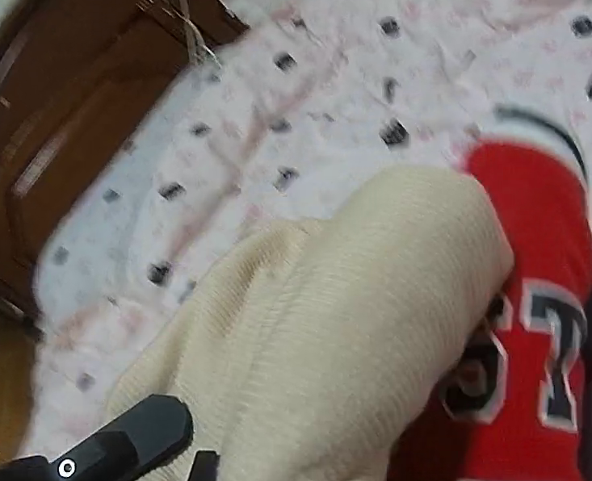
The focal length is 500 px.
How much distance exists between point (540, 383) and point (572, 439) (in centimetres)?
1.8

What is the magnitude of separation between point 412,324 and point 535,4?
524 mm

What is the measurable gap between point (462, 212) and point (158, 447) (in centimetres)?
10.6

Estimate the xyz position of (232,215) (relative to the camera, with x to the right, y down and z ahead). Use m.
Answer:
(-0.074, -0.029, 0.582)

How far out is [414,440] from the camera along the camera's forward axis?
4.44 inches

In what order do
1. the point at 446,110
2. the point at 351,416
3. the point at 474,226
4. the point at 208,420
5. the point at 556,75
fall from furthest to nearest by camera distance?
the point at 446,110
the point at 556,75
the point at 208,420
the point at 474,226
the point at 351,416

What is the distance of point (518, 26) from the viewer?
1.579 ft

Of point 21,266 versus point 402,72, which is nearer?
point 402,72

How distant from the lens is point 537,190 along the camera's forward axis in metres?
0.14

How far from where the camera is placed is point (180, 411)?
0.470 ft

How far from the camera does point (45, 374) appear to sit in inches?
25.39

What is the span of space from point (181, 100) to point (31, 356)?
61.4 centimetres

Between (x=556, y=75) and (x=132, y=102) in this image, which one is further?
(x=132, y=102)

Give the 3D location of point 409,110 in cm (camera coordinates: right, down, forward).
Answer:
(11.8, -13.9, 50.5)

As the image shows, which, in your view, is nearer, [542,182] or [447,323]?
[447,323]

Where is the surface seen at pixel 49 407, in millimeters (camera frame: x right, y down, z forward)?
(-292, 188, 517)

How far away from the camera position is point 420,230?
0.11 m

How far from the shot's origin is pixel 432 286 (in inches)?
3.86

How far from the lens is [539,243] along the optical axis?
0.13 meters

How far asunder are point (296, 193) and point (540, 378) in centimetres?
42.1

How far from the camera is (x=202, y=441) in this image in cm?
13.7

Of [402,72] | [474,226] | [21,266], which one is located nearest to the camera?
[474,226]

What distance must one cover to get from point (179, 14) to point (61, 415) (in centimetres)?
95.9
